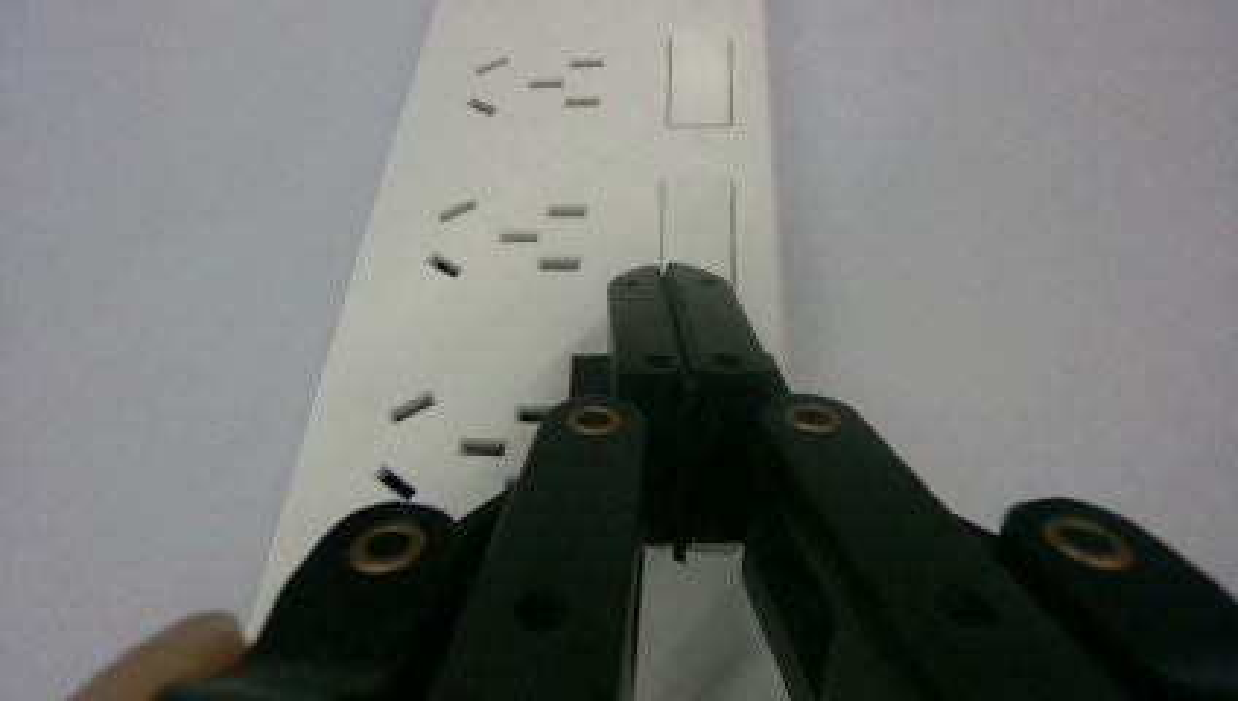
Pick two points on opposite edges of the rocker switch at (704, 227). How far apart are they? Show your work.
Real size: about 1.4 cm
Edges: (661, 227), (731, 227)
Size in pixels = 731 - 661 = 70 px
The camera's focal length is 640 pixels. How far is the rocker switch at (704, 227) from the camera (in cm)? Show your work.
Depth = focal length * real size / size in pixels = 640 * 1.4 / 70 = 12.8 cm
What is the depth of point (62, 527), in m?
0.138
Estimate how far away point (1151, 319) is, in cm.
13.5
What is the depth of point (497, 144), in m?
0.147
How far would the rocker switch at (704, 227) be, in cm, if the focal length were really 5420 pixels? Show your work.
Depth = focal length * real size / size in pixels = 5420 * 1.4 / 70 = 108.4 cm
